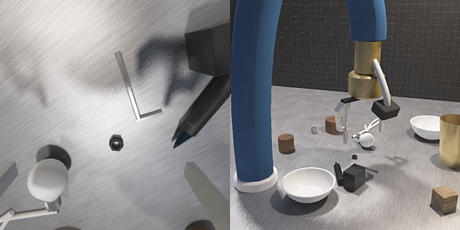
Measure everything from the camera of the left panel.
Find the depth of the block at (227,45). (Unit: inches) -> 3.8
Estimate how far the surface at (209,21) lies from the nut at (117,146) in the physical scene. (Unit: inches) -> 5.2
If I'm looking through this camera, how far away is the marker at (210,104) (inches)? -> 5.4
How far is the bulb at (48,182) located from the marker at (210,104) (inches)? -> 6.1
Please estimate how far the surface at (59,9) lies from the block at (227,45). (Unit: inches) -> 4.6
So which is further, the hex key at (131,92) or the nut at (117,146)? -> nut
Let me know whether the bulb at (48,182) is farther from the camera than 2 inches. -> Yes.
